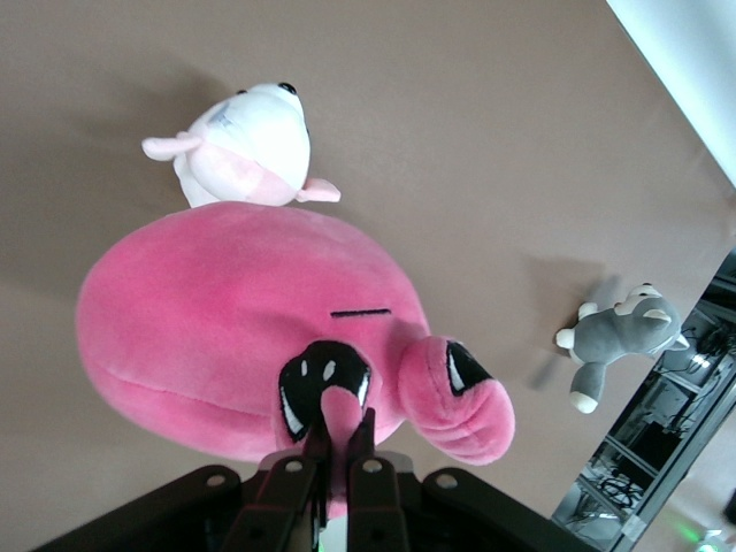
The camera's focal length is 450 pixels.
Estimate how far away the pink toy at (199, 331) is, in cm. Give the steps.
Real size ≈ 15.6 cm
Edge pixels: (76, 329), (430, 335)
Size in the image = √((430 - 76)² + (335 - 329)²) = 354 px
Distance = focal length × real size / size in the image = 450 × 15.6 / 354 = 19.8 cm
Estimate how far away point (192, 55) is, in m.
0.446
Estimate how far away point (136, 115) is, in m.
0.444
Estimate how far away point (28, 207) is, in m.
0.432
